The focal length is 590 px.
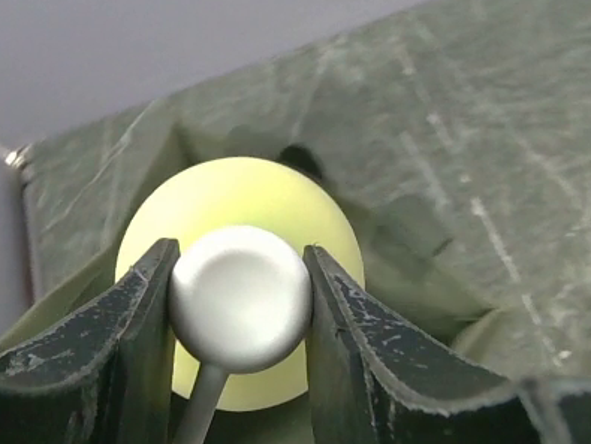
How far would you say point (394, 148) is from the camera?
687 millimetres

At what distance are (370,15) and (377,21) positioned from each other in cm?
1.3

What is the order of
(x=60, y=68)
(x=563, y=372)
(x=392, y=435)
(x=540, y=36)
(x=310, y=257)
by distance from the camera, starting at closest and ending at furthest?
(x=392, y=435) < (x=310, y=257) < (x=563, y=372) < (x=60, y=68) < (x=540, y=36)

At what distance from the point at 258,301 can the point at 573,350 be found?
55.0 cm

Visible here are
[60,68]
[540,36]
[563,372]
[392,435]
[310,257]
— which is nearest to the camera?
[392,435]

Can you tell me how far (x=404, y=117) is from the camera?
69.9 centimetres

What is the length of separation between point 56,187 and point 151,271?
683 mm

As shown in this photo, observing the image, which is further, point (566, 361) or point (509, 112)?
point (509, 112)

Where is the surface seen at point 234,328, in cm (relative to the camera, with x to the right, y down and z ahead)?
(-1.2, 2.1, 11.9)

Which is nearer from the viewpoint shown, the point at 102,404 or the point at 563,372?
the point at 102,404

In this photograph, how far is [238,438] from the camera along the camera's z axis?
599 mm

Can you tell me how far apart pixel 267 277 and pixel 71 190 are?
26.57 inches

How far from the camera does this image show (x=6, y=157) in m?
0.768

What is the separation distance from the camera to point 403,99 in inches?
27.90

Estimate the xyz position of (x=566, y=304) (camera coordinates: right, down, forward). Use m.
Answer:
(0.264, 0.080, 0.602)

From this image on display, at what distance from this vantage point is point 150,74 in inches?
28.34

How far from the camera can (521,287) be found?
61.3 centimetres

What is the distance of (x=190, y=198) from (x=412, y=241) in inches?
7.98

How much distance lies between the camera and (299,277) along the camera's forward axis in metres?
0.123

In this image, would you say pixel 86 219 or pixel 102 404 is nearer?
pixel 102 404

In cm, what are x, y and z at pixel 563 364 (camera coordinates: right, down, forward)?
(25.2, 13.3, 58.4)

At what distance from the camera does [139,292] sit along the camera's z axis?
10.4 cm

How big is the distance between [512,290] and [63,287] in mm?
444
